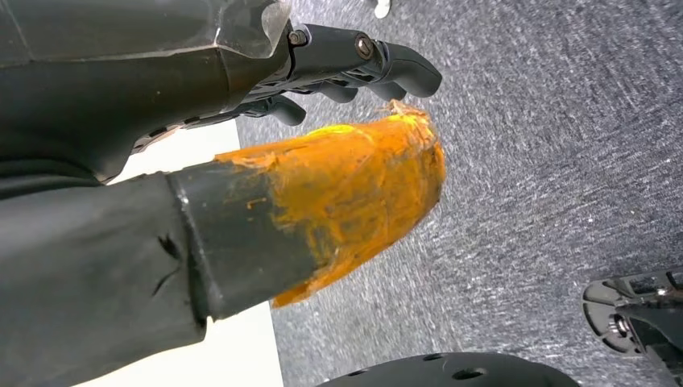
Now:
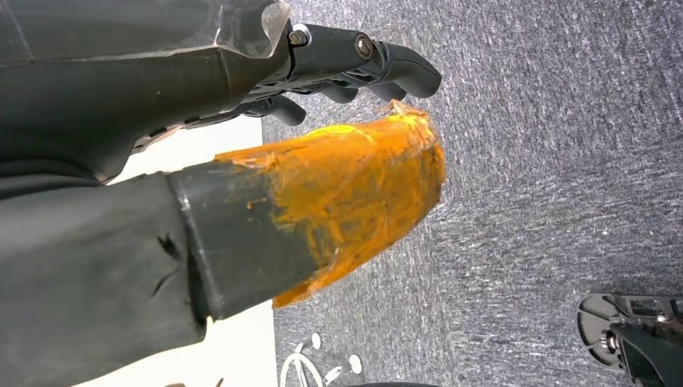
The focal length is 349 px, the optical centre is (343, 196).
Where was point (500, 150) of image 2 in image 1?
[477, 159]
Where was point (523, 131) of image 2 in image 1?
[494, 138]
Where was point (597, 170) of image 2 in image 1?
[569, 162]
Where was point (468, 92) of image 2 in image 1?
[438, 111]
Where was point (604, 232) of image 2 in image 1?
[589, 220]
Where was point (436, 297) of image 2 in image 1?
[443, 316]
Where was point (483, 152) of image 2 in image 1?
[462, 164]
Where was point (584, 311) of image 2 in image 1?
[588, 301]
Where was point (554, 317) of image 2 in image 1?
[561, 313]
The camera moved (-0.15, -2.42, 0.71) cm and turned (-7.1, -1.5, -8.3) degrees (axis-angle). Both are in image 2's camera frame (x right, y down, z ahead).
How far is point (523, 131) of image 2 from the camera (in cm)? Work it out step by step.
Same point in image 1: (494, 138)
Lens distortion: small
With the camera's turn undone = (494, 138) rotated by (7.1, 1.5, 8.3) degrees = (519, 116)
Parallax in y = 116 − 131 = -15 px
Pixels from centre = 116 − 196 = -80 px
Depth = (focal length × move down − pixels from centre × move ahead) ÷ parallax = (349 × (-2.42) − (-80) × 0.71) ÷ (-15) = (-844.58 − (-56.8)) ÷ (-15) = -787.78 ÷ (-15) = 52.5 cm
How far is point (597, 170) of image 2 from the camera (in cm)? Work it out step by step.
Same point in image 1: (569, 162)
Lens distortion: small
With the camera's turn undone = (569, 162) rotated by (7.1, 1.5, 8.3) degrees = (591, 152)
Parallax in y = 152 − 170 = -18 px
Pixels from centre = 152 − 196 = -44 px
Depth = (focal length × move down − pixels from centre × move ahead) ÷ parallax = (349 × (-2.42) − (-44) × 0.71) ÷ (-18) = (-844.58 − (-31.24)) ÷ (-18) = -813.34 ÷ (-18) = 45.2 cm
